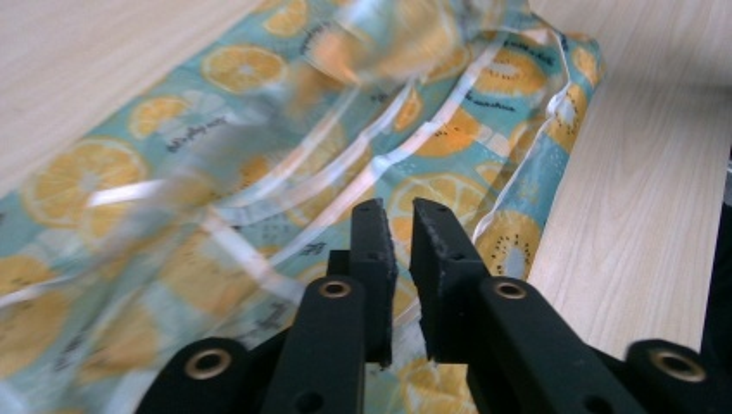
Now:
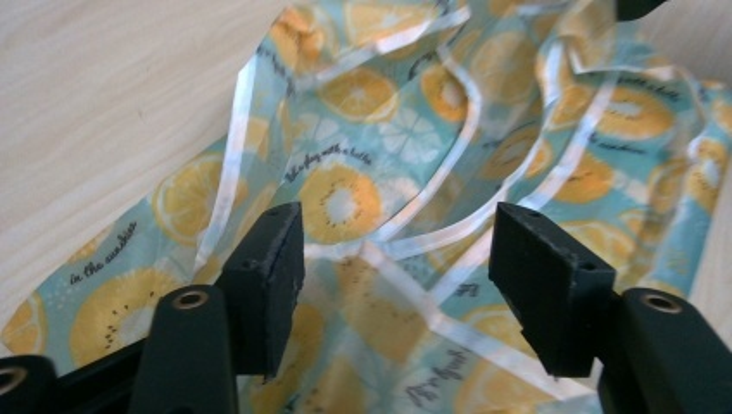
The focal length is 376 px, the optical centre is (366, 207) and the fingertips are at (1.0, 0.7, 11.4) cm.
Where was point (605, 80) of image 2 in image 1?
[492, 42]
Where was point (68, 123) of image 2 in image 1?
out of view
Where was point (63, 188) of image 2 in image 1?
out of view
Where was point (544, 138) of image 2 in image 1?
[416, 91]
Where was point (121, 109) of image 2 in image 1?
out of view
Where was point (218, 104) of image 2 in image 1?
[103, 97]
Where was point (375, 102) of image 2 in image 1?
[264, 77]
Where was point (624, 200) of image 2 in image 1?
[484, 153]
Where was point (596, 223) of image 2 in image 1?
[450, 174]
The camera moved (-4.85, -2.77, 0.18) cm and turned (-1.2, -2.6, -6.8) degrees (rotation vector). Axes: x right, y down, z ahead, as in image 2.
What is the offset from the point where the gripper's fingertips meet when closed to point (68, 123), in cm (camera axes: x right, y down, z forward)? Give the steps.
In image 1: out of view, so can't triangulate
Estimated depth ≈ 20.8 cm
Right of the camera ≈ -16.7 cm
Down from the camera ≈ -4.7 cm
From the fingertips = (right, down, depth) - fingertips = (-16.7, -4.7, 20.8) - (1.0, 0.7, 11.4) = (-17.7, -5.4, 9.4) cm
Is that point where the fingertips would close? no
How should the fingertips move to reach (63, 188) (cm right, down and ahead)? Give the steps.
In image 1: out of view, so can't triangulate
Estimated depth ≈ 19.2 cm
Right of the camera ≈ -15.7 cm
Down from the camera ≈ -1.0 cm
From the fingertips = (right, down, depth) - fingertips = (-15.7, -1.0, 19.2) - (1.0, 0.7, 11.4) = (-16.7, -1.7, 7.8) cm
Is that point where the fingertips would close? no
